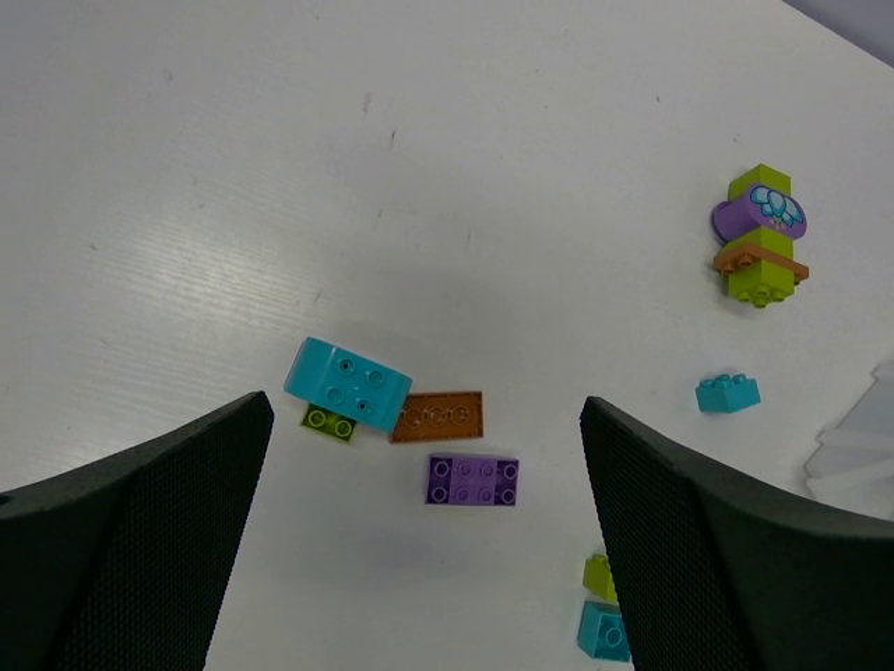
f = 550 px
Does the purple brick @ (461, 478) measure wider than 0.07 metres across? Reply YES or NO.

NO

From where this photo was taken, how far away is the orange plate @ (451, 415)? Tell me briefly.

Around 0.364 metres.

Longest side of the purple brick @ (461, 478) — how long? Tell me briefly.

Probably 0.061 metres.

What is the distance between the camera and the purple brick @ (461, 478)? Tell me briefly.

Somewhere near 0.356 metres.

